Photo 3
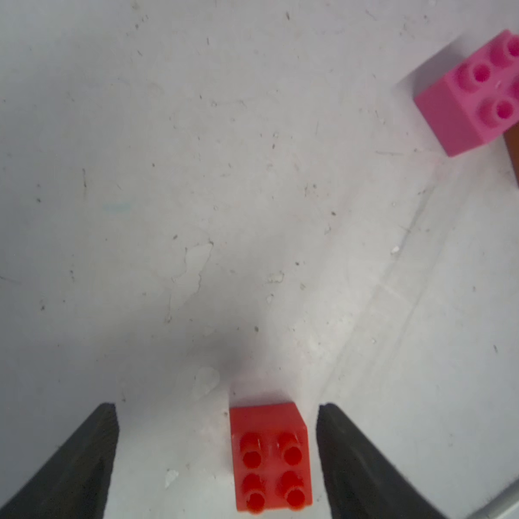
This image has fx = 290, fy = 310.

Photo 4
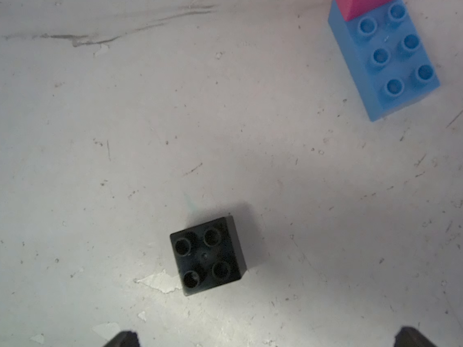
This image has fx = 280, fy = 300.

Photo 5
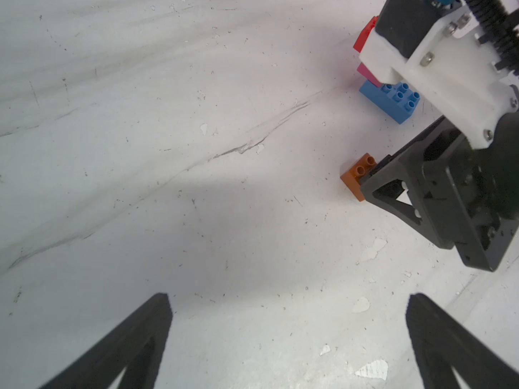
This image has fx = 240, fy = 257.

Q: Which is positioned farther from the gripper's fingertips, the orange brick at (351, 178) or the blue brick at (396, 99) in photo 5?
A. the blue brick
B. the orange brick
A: A
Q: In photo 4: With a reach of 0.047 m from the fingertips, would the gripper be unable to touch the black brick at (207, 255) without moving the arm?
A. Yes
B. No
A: A
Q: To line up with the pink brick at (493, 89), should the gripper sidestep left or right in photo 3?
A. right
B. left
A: A
